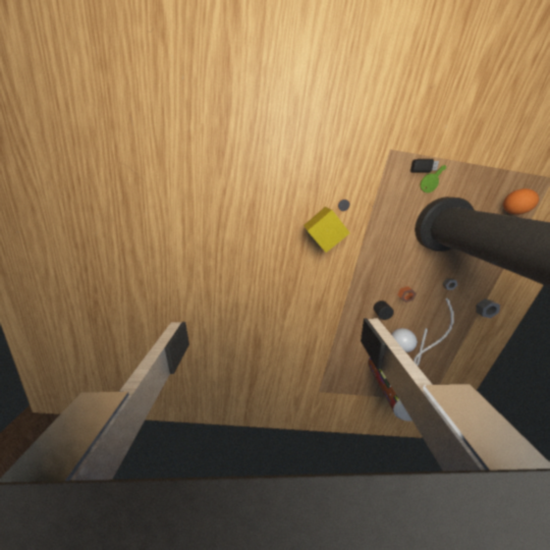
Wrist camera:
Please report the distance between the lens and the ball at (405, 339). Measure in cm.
44.8 cm

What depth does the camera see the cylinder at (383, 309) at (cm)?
43.6 cm

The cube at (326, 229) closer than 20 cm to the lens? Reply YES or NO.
NO

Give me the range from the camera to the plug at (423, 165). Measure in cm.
35.7 cm

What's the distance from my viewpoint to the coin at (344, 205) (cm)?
38.5 cm

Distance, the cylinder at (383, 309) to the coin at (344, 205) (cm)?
20.7 cm

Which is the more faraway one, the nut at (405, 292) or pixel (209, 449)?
pixel (209, 449)

